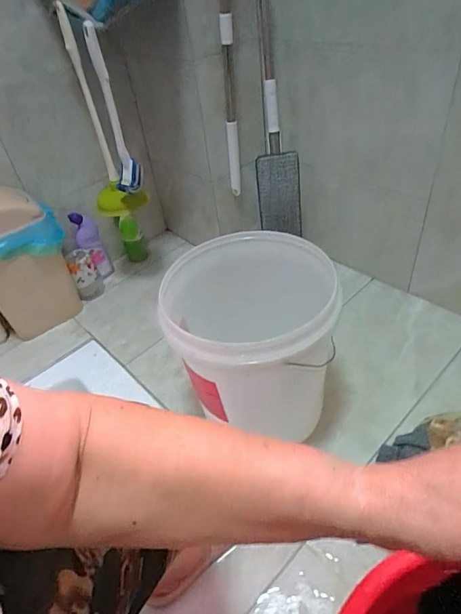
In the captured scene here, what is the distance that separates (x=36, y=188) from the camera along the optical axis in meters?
1.06

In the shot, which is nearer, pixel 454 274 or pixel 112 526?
pixel 112 526

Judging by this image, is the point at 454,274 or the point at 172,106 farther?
the point at 454,274

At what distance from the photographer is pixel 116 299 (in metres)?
1.23

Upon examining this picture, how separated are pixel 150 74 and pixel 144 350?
0.67 metres

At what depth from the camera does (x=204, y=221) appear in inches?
52.16

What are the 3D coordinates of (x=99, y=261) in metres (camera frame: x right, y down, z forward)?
(-0.403, -0.139, 1.275)

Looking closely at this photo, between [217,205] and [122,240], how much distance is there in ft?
1.05

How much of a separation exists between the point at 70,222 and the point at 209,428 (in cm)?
97.5

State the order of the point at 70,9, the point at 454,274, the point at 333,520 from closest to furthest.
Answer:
the point at 333,520
the point at 70,9
the point at 454,274

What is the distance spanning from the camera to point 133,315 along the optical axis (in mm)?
1163

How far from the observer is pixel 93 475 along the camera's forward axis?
11.13 inches

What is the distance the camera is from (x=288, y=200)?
1.41m

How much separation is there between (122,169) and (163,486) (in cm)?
82.6

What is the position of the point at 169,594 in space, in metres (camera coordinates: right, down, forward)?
(-0.100, 0.470, 0.678)

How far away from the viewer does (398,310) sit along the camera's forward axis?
119.3 cm

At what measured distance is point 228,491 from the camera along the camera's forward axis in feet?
0.91

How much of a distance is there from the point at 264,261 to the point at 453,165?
62.7 centimetres

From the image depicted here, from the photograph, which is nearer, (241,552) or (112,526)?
(112,526)

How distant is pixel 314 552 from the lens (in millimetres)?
720

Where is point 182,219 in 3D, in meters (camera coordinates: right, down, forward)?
(-0.153, -0.281, 1.329)

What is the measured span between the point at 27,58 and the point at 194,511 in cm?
94.4

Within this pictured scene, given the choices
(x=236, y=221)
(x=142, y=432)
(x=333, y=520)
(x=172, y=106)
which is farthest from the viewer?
(x=236, y=221)
